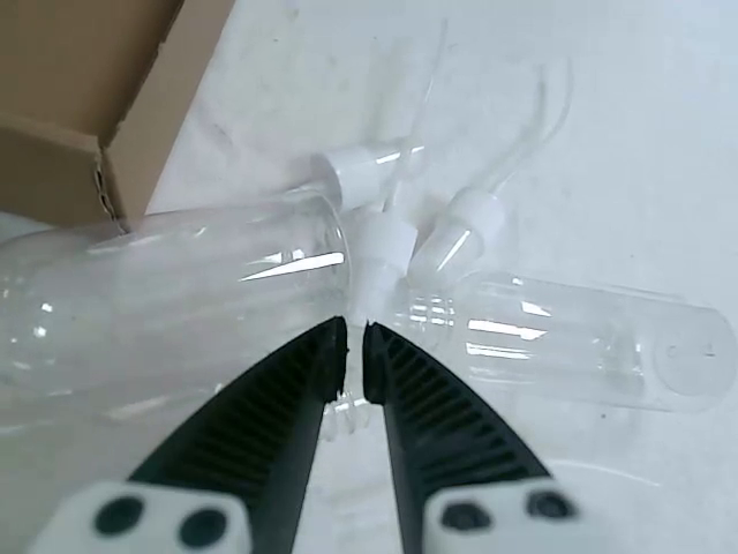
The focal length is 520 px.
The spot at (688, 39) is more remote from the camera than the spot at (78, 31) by 13 centimetres.
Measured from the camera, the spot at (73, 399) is 16 centimetres away.
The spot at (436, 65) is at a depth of 26 centimetres.
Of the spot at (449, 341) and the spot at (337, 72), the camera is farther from the spot at (337, 72).
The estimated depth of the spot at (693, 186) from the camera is 28 centimetres.
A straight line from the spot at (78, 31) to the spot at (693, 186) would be 30 centimetres long.
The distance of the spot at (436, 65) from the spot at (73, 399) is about 21 centimetres.
